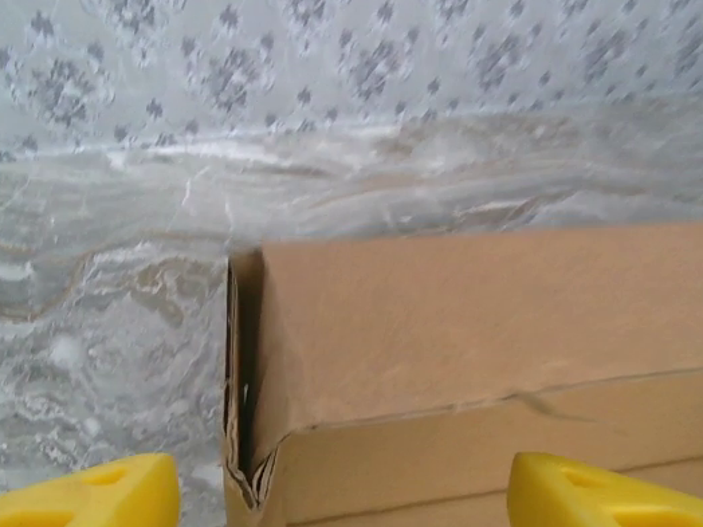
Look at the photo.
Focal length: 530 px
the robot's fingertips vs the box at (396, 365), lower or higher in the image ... Lower.
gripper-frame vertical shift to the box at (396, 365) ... Up 0.6 inches.
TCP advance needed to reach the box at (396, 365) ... 0.5 inches.
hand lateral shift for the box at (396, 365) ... Right 0.4 inches.
